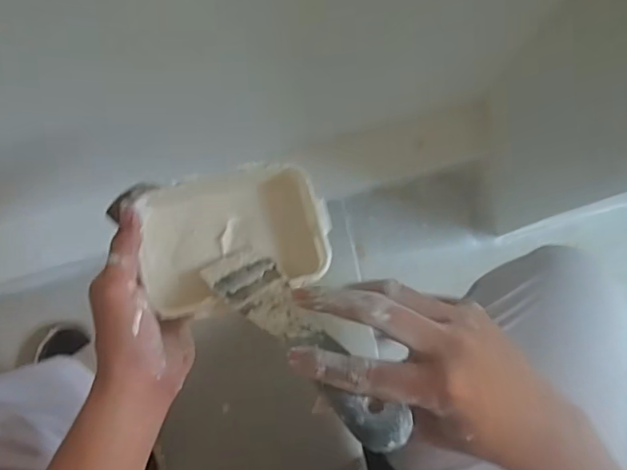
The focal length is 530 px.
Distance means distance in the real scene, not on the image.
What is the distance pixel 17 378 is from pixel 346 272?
18.80 inches

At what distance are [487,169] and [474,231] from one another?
10.1 centimetres

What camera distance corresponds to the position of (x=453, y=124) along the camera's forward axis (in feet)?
2.81

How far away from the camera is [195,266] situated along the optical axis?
0.42 meters

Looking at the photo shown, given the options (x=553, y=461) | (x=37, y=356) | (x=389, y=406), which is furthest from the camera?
(x=37, y=356)

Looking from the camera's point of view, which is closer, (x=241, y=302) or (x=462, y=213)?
(x=241, y=302)

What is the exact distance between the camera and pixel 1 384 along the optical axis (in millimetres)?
566

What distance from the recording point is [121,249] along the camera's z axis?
367mm

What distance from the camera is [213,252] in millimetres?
428

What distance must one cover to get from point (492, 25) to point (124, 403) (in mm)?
727

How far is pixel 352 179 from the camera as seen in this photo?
0.86 meters

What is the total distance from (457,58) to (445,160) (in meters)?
0.16

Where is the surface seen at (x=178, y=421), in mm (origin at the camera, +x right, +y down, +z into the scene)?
(-226, 313, 897)

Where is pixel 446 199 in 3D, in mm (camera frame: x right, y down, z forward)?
(217, -58, 876)

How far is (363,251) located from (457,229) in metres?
0.16

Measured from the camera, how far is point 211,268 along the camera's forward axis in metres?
0.41

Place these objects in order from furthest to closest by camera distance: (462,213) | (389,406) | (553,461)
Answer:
(462,213) > (553,461) > (389,406)

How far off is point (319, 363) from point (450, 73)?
2.151 feet

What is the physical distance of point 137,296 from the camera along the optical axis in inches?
14.35

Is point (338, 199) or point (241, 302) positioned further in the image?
point (338, 199)

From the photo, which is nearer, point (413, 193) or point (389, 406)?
point (389, 406)

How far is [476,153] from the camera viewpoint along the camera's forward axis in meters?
0.86

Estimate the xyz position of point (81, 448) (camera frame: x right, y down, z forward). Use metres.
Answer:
(-0.153, 0.140, 0.350)
